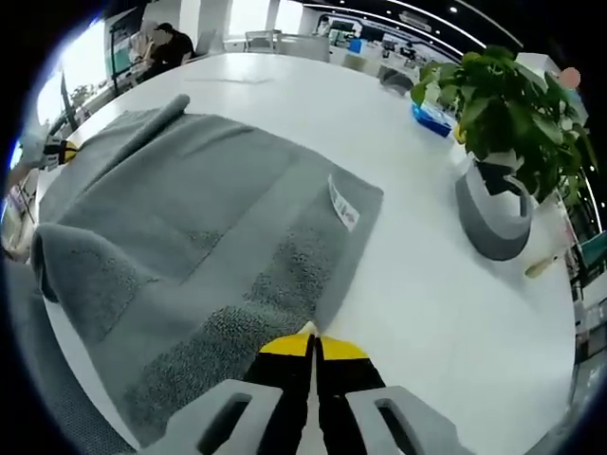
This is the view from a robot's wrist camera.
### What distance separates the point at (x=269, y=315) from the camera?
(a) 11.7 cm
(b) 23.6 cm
a

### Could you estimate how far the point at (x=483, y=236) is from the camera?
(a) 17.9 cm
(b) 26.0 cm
a

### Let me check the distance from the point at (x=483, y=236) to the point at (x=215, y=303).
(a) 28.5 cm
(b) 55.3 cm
a

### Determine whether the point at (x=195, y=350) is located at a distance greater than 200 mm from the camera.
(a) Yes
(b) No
b

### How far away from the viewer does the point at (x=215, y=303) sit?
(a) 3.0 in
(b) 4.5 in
b

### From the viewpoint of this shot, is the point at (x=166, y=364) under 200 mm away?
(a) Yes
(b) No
a

